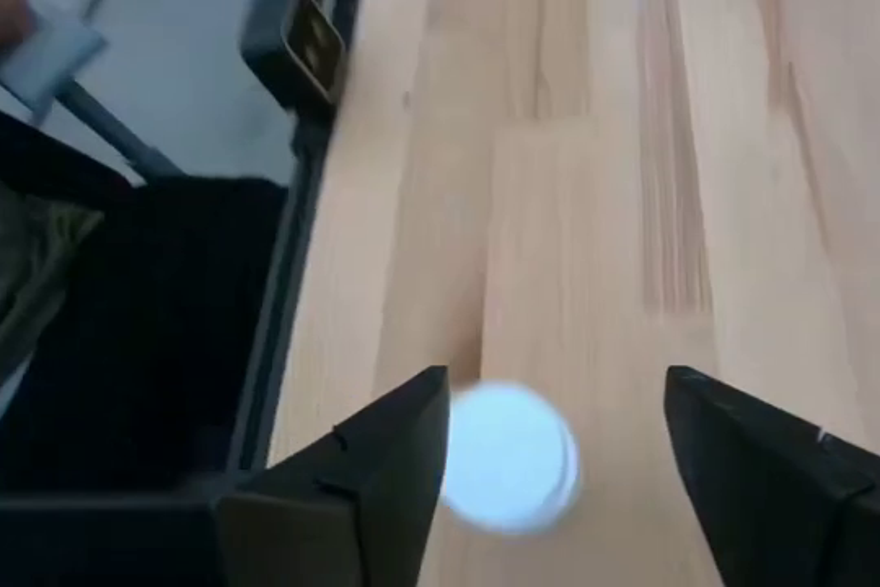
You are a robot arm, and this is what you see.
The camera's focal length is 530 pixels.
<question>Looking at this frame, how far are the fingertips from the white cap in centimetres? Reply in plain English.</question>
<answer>It measures 4 centimetres.</answer>
